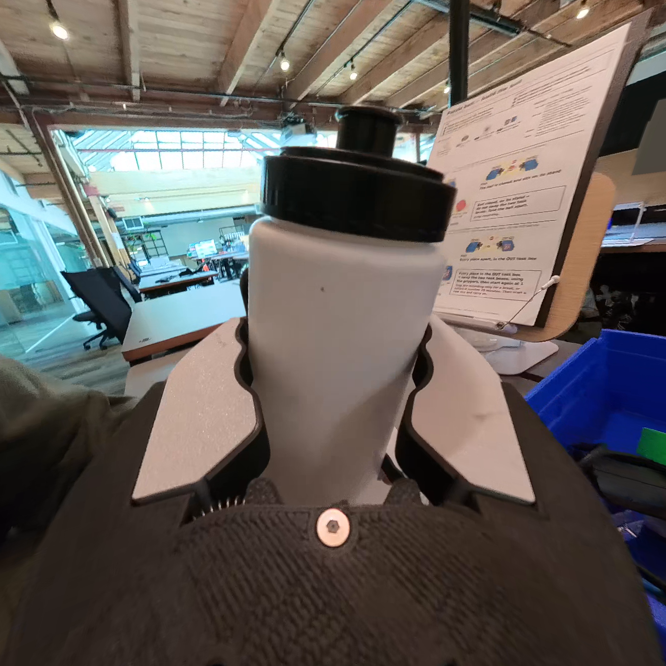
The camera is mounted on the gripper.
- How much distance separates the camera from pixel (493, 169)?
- 0.475 meters.
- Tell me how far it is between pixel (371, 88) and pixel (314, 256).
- 6.537 meters.
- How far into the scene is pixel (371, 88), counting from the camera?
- 4.946 meters.
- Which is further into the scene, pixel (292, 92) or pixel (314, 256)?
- Pixel (292, 92).
